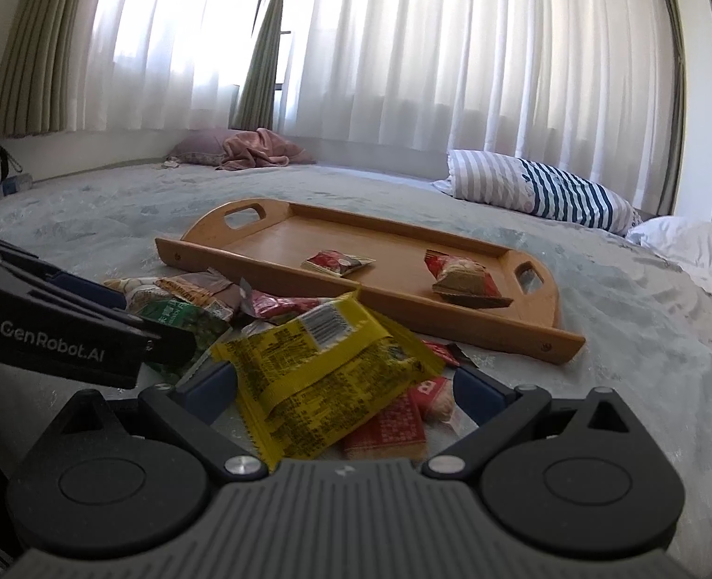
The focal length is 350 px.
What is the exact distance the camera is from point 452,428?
159 millimetres

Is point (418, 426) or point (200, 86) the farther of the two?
point (200, 86)

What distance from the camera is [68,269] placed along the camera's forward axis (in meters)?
0.247

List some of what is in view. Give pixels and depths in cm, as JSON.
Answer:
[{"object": "yellow packet", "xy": [322, 375], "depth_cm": 14.7}, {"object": "red wafer pack", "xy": [387, 427], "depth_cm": 14.3}]

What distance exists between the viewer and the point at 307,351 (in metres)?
0.155

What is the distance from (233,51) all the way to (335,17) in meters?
0.584

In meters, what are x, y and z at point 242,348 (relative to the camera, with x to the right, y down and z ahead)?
(-0.054, 0.028, 0.158)

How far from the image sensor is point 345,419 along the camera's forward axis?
5.40 inches

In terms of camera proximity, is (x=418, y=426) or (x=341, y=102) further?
(x=341, y=102)

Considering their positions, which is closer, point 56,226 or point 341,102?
point 56,226

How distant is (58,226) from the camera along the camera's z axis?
34.0 centimetres

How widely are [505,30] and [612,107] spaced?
0.678 m

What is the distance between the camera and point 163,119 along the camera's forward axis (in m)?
1.133

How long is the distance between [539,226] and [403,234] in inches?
26.09

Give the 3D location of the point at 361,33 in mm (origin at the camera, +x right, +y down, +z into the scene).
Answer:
(38, -1338, 1473)

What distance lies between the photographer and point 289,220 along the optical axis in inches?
18.74

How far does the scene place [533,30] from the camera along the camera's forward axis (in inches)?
47.56

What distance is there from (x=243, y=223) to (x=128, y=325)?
347mm
